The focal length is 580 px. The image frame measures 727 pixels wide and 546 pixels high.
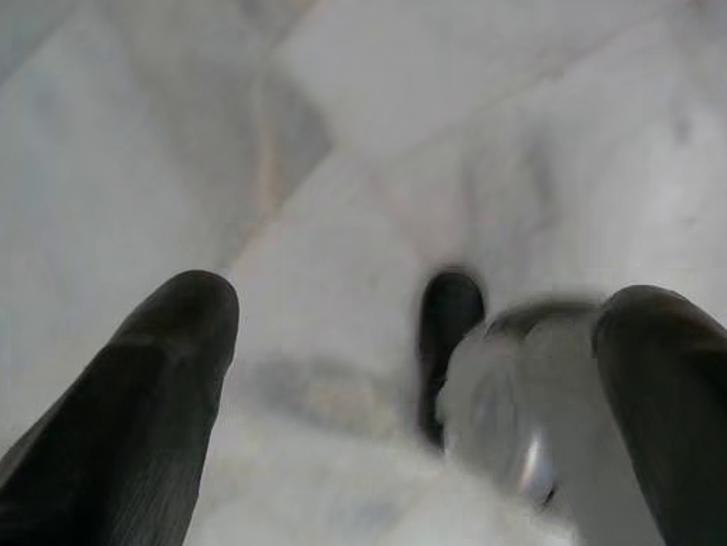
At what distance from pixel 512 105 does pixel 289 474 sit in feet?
1.55

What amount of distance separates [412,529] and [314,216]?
0.36 metres

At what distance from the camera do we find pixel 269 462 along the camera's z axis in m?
0.62

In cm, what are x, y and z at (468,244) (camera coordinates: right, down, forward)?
(11.5, -3.1, 62.9)

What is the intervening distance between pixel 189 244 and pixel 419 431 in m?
0.32

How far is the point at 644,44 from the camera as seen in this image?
2.117 ft

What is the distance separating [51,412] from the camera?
64 mm

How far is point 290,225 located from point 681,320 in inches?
22.35

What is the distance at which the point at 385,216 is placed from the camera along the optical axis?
0.63 metres

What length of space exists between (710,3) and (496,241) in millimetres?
369

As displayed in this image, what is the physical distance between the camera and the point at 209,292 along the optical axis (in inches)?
3.81

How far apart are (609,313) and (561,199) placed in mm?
572

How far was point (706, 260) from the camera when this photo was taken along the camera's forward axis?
63.2 cm

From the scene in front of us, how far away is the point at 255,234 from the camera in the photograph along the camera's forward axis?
2.080 feet

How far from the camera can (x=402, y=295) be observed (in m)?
0.63

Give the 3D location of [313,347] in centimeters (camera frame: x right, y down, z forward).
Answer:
(-5.4, 8.1, 62.5)

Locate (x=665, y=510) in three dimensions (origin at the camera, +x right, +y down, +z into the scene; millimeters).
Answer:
(40, 32, 75)

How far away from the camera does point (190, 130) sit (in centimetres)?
64.3
